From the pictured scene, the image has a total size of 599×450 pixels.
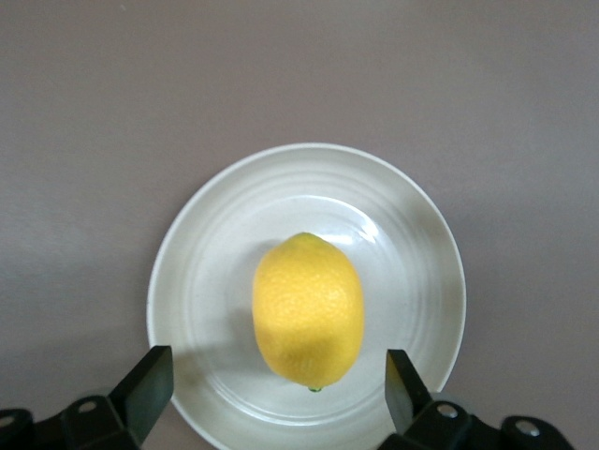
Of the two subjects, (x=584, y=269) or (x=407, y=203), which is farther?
(x=584, y=269)

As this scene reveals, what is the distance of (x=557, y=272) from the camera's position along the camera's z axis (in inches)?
11.17

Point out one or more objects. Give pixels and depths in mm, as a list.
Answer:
- lemon (309, 309): 178 mm
- plate (215, 272): 223 mm

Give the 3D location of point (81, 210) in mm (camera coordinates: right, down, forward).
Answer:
(-131, -11, 214)

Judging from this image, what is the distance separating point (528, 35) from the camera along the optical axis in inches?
11.17

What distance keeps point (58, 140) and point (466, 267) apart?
0.282 m

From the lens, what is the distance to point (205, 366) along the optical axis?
0.214 m

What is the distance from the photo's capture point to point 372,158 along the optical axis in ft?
0.732

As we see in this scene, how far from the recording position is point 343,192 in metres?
0.239

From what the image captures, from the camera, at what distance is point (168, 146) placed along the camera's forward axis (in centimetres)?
22.5

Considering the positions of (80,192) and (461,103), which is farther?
(461,103)

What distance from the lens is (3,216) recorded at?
205mm

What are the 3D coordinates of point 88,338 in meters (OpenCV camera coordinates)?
(-0.127, 0.065, 0.213)

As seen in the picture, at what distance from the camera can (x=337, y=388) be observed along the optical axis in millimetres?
235

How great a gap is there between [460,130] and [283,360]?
0.681ft

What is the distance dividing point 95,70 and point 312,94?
134 millimetres

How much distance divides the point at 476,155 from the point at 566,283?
0.417 feet
